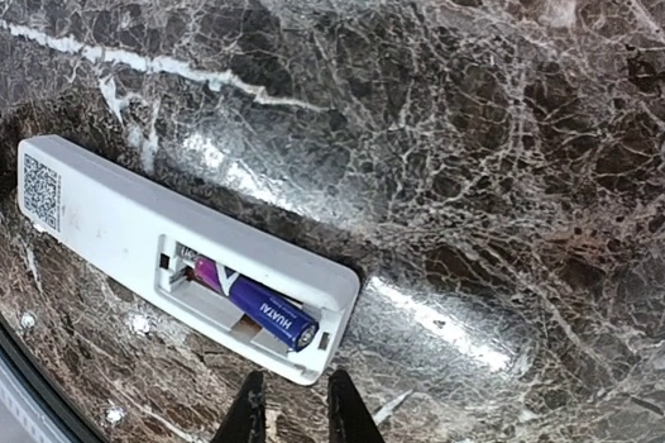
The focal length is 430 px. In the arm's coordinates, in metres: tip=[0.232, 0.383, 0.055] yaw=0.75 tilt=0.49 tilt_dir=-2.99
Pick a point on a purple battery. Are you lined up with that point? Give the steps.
Purple battery: at (263, 305)
Spot straight below the gripper: (332, 339)
Error right in the image ≈ -0.017 m
Error up in the image ≈ 0.011 m
Image right, in the arm's axes = (cos(yaw), sin(yaw)) = (cos(0.75), sin(0.75)) = (0.732, 0.682)
Image up, in the arm's axes = (-sin(yaw), cos(yaw)) = (-0.682, 0.732)
Move = error right × image right + error up × image up = -0.017 × (0.732, 0.682) + 0.011 × (-0.682, 0.732) = (-0.020, -0.004) m
New position = tip + move = (0.232, 0.383) + (-0.020, -0.004) = (0.212, 0.379) m
Length of the move = √((-0.020)² + (-0.004)²) = 0.02040 m
Lined up (within 0.02 m)? 0.02040 ≥ 0.02, so no
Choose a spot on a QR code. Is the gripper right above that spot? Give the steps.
QR code: at (42, 180)
Spot straight below the gripper: (332, 339)
Error right in the image ≈ -0.122 m
Error up in the image ≈ 0.037 m
Image right, in the arm's axes = (cos(yaw), sin(yaw)) = (cos(0.75), sin(0.75)) = (0.732, 0.682)
Image up, in the arm's axes = (-sin(yaw), cos(yaw)) = (-0.682, 0.732)
Move = error right × image right + error up × image up = -0.122 × (0.732, 0.682) + 0.037 × (-0.682, 0.732) = (-0.115, -0.056) m
New position = tip + move = (0.232, 0.383) + (-0.115, -0.056) = (0.117, 0.327) m
Length of the move = √((-0.115)² + (-0.056)²) = 0.128 m
Lined up (within 0.02 m)? 0.128 ≥ 0.02, so no
